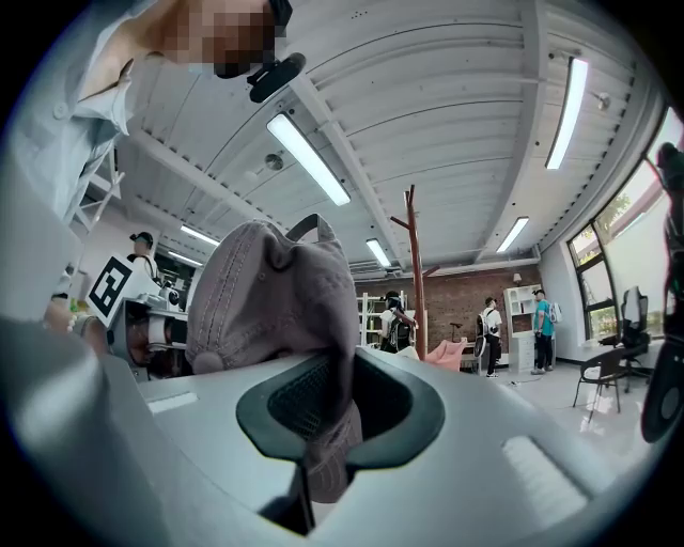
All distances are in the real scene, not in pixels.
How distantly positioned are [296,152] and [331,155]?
0.529 m

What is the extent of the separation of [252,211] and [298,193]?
1.002 metres

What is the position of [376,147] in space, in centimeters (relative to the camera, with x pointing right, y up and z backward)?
(35.9, 135.1, -151.5)

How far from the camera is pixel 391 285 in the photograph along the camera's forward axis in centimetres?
460.6

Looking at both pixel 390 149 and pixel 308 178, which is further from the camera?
pixel 308 178

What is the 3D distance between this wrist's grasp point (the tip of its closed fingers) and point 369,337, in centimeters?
409.0

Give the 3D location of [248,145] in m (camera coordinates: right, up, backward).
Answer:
(-1.136, 1.483, -1.471)

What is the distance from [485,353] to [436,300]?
1762 millimetres

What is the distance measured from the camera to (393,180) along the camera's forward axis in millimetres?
1915

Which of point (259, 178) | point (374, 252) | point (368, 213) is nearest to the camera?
point (259, 178)

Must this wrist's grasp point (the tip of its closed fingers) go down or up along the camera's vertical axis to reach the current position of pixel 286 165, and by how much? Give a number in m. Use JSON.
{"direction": "up", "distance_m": 1.392}

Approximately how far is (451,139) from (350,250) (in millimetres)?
3061

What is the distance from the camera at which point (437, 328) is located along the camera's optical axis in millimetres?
3679

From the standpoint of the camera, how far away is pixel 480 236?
2794 mm

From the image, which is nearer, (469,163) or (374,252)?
(469,163)

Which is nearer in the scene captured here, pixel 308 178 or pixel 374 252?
pixel 308 178

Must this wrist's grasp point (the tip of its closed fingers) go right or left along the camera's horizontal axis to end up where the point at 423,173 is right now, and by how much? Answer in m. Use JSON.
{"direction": "right", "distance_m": 1.006}

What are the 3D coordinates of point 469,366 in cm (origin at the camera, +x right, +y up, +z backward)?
(296.3, -228.3, -290.9)

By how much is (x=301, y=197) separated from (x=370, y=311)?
3191mm

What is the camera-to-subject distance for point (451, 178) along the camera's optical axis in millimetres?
1721

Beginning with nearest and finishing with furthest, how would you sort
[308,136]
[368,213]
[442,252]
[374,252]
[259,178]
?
[308,136], [259,178], [368,213], [374,252], [442,252]

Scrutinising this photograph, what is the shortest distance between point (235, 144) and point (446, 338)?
5.431 m

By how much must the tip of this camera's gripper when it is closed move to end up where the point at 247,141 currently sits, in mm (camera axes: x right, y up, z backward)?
(-1115, 1551, -1305)

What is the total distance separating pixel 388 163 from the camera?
169.5 cm

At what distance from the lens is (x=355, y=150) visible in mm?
1567

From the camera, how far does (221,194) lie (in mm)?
2118

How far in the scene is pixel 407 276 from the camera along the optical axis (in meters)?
4.331
